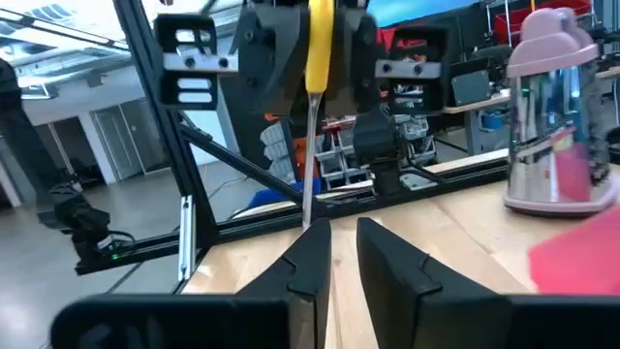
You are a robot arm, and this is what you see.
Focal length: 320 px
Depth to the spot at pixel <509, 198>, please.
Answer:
Looks like 17.5 inches.
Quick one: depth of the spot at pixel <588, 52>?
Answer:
Depth: 14.0 inches.
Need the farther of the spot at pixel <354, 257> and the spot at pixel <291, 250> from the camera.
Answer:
The spot at pixel <354, 257> is more distant.
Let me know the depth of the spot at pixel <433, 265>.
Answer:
Roughly 2.7 inches.
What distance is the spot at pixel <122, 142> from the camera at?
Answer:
Approximately 184.1 inches.
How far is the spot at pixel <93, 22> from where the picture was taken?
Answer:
Somewhere near 153.8 inches.
